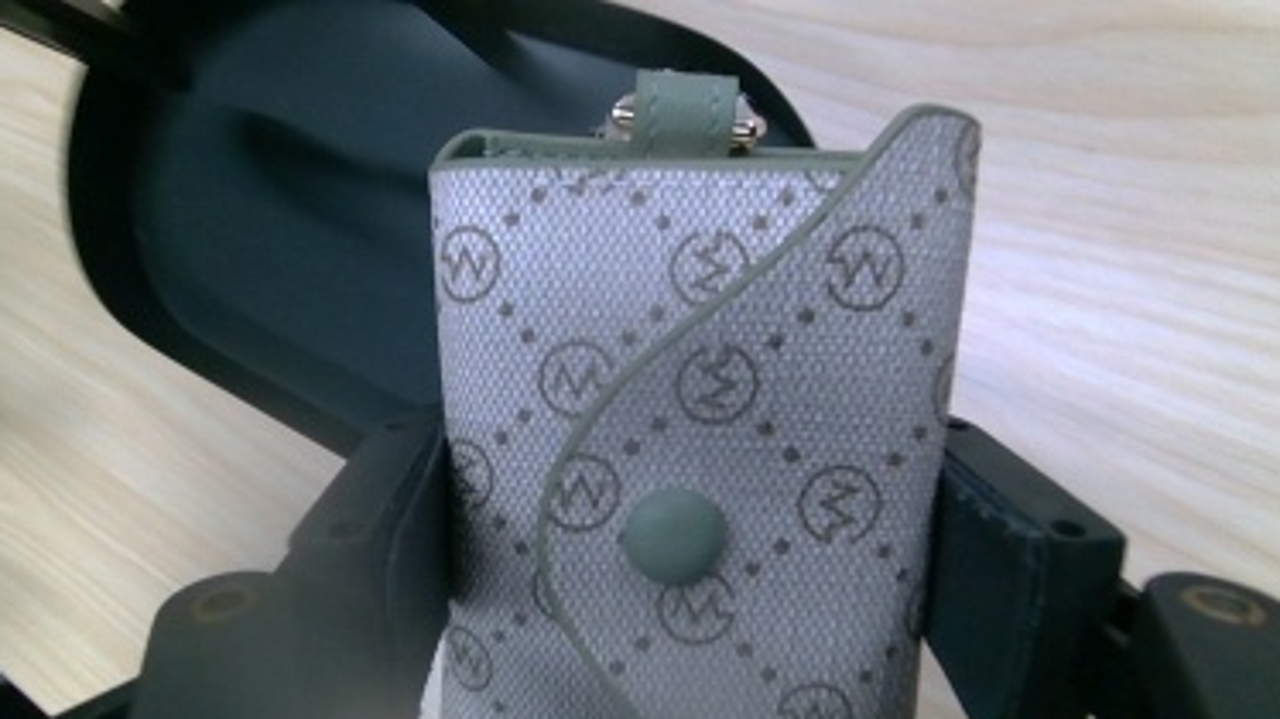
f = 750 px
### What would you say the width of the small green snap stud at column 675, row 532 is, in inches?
Roughly 0.4 in.

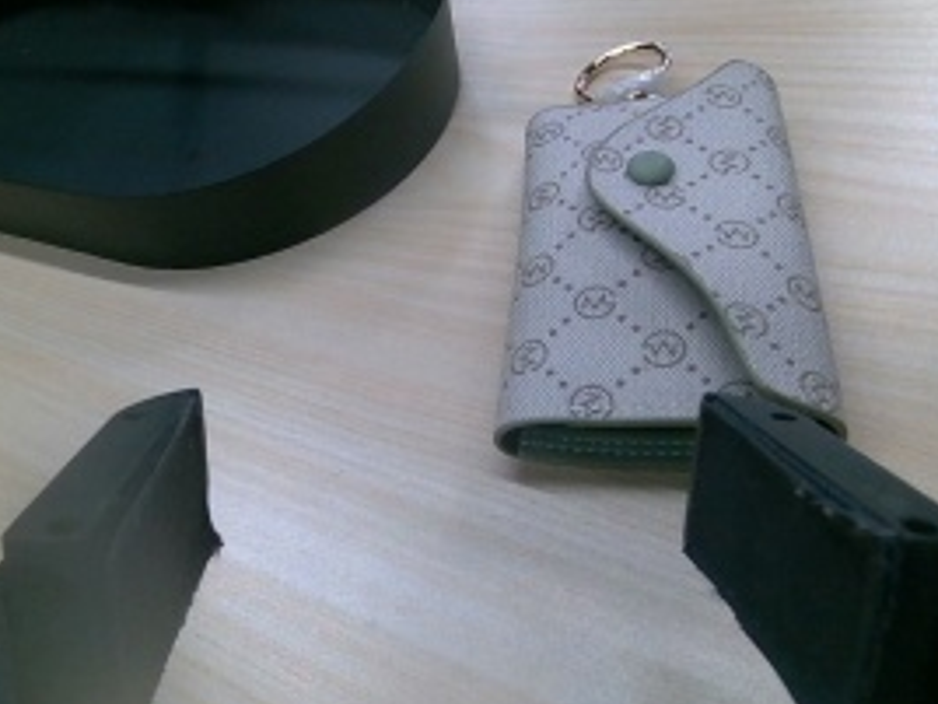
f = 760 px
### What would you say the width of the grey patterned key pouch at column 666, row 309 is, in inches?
Roughly 2.4 in.

